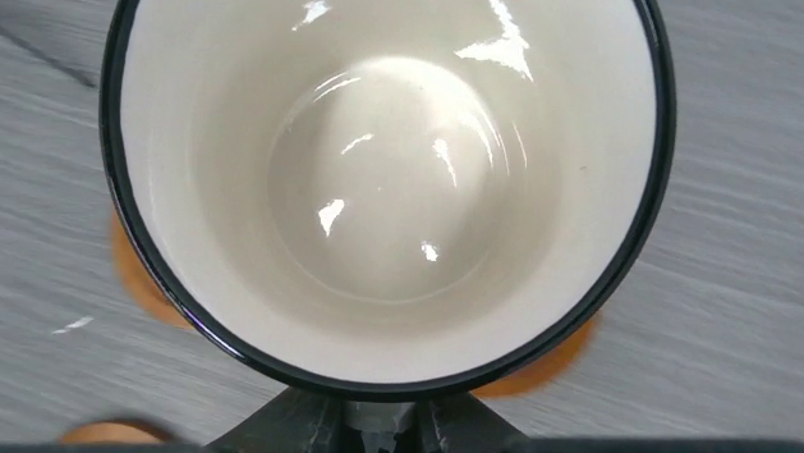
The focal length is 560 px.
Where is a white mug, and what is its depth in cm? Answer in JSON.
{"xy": [389, 132], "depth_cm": 12.2}
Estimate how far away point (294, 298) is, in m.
0.11
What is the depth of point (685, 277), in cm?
27.4
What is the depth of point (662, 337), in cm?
27.4
